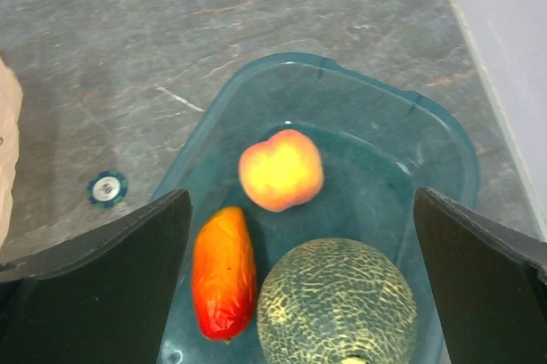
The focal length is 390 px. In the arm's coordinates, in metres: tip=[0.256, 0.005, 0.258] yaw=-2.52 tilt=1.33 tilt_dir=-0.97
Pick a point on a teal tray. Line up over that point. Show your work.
Teal tray: at (374, 167)
Spot straight below the gripper: (292, 261)
Gap right in the picture ≈ 0.092 m
Gap up in the picture ≈ 0.118 m
Picture right, in the arm's axes = (cos(yaw), sin(yaw)) = (cos(-2.52), sin(-2.52)) = (-0.813, -0.582)
Picture up, in the arm's axes = (-sin(yaw), cos(yaw)) = (0.582, -0.813)
Move = gap right × picture right + gap up × picture up = 0.092 × (-0.813, -0.582) + 0.118 × (0.582, -0.813) = (-0.006, -0.149) m
Target = tip + move = (0.256, 0.005) + (-0.006, -0.149) = (0.250, -0.144) m
Length of the move = √((-0.006)² + (-0.149)²) = 0.149 m
Already lined up (within 0.02 m)? 0.149 ≥ 0.02, so no
